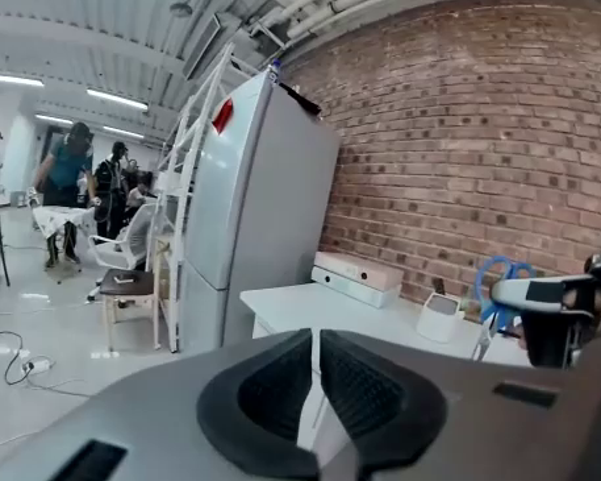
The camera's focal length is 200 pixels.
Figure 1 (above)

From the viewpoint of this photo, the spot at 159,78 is 233.6 cm away.
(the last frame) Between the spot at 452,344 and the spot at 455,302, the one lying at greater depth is the spot at 455,302.
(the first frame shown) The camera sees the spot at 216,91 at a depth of 96.9 cm.
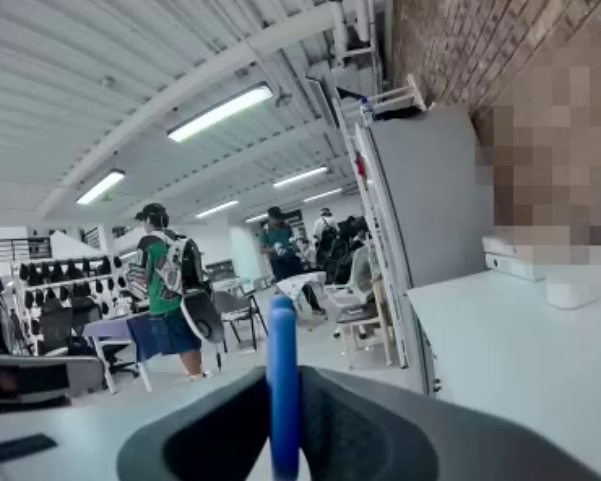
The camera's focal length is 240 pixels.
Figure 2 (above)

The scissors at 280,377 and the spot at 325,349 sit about 241.4 cm from each other.
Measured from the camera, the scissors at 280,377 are 9.2 cm away.
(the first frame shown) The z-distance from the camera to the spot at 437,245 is 71.2 cm.
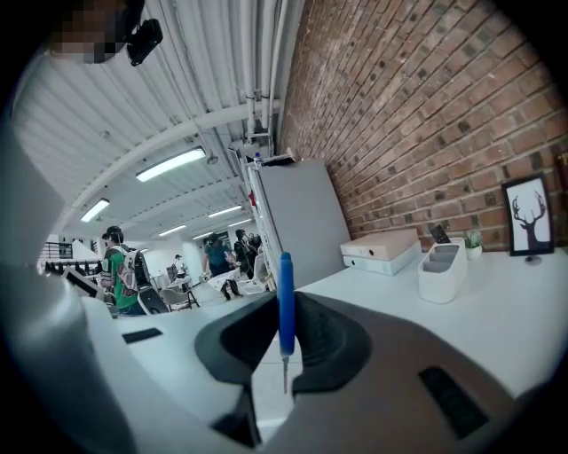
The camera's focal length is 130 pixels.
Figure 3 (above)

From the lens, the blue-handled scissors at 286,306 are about 9.0 cm away.
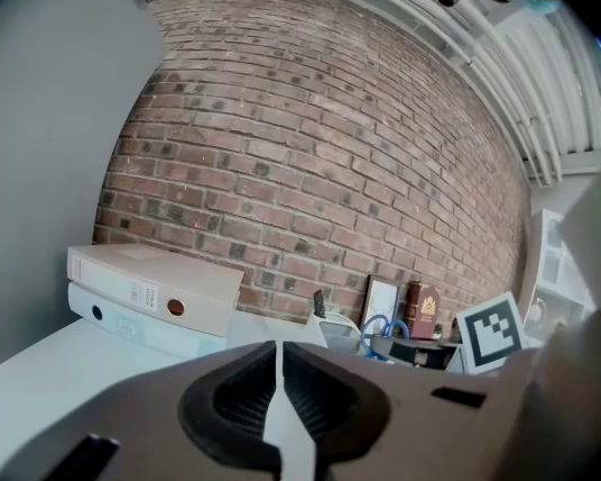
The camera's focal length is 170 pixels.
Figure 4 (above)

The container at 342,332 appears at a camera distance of 31.2 cm.
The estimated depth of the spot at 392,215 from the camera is 55.9 cm.
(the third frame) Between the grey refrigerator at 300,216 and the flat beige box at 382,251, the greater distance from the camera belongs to the grey refrigerator.
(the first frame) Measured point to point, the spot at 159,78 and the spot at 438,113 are 399.3 cm apart.
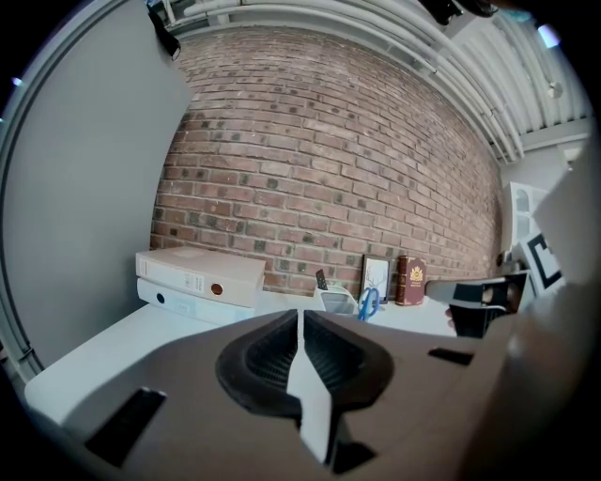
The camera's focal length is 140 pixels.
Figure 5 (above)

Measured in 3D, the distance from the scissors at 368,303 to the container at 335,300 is 10.2 cm.
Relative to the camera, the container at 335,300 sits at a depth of 35.6 cm.
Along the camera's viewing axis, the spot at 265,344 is 6.4 cm out.
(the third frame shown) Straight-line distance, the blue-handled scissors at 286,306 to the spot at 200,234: 431.1 cm.
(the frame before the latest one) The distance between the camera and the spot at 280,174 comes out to 46.5 cm.
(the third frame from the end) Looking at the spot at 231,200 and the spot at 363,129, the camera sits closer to the spot at 363,129.
